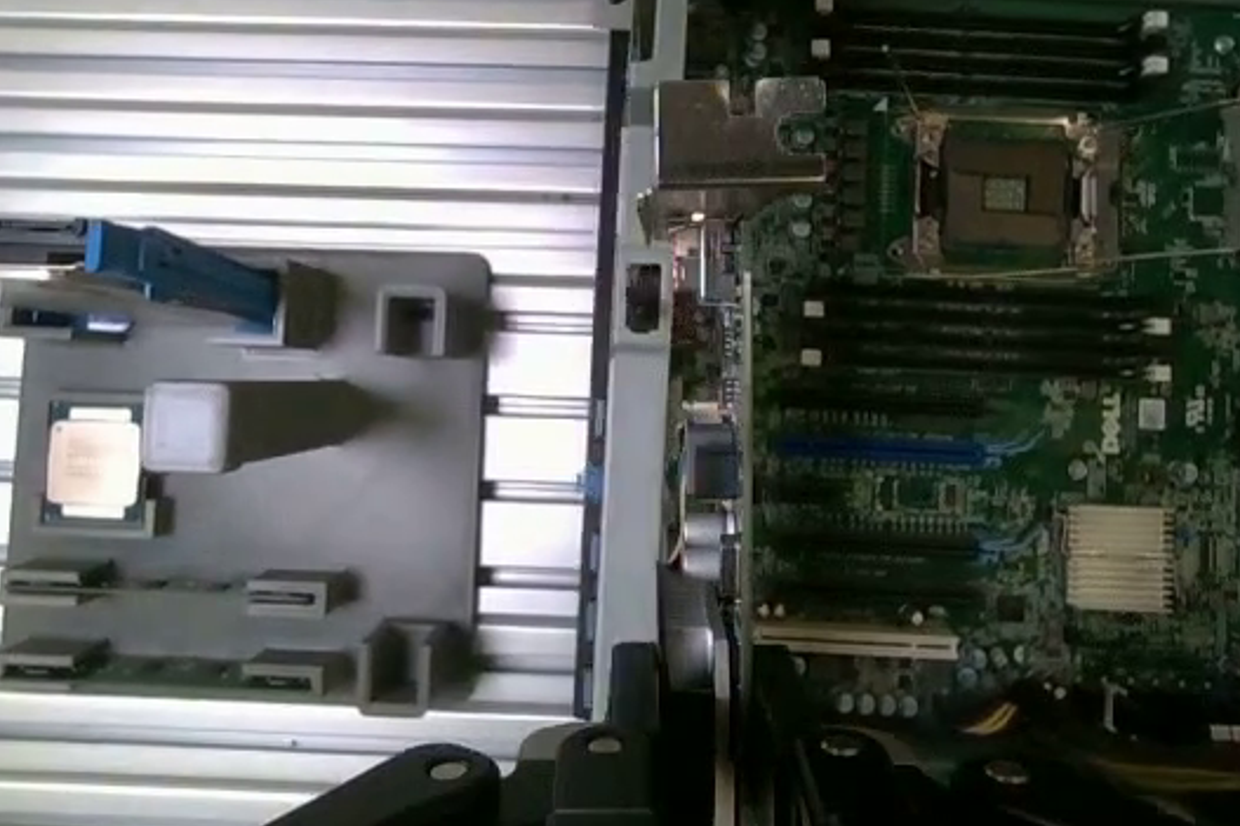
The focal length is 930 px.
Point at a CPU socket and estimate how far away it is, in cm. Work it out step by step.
Pixel: (1010, 189)
Edge pixels: (915, 191), (1110, 196)
Size in the image = √((1110 − 915)² + (196 − 191)²) = 195 px
Real size ≈ 8.6 cm
Depth = focal length × real size ÷ size in the image = 930 × 8.6 ÷ 195 = 41.0 cm
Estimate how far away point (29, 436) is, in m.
0.430
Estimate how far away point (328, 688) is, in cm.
40.2
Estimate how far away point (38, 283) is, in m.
0.298
